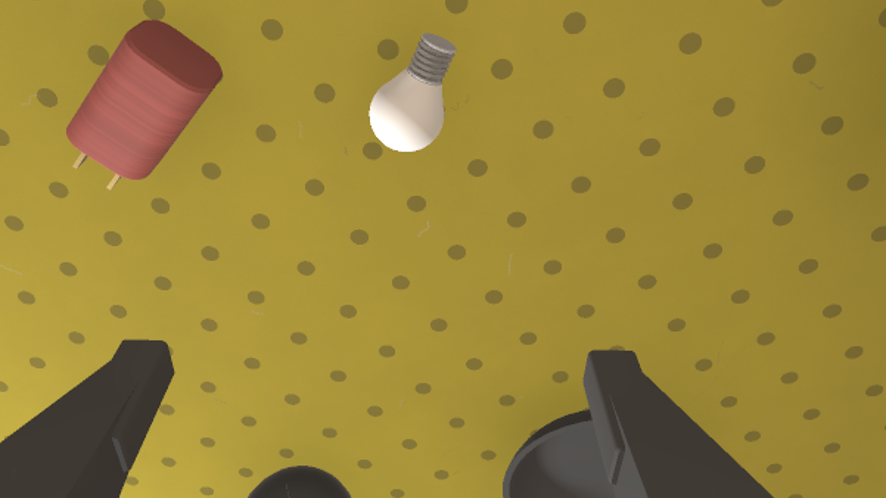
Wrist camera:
The lateral move that lines the hand up with the bulb is 0.006 m to the right.
The left-right offset of the charger with respect to the end effector is 0.075 m to the left.
Compared with the jaws, pixel (658, 342) is off to the right.
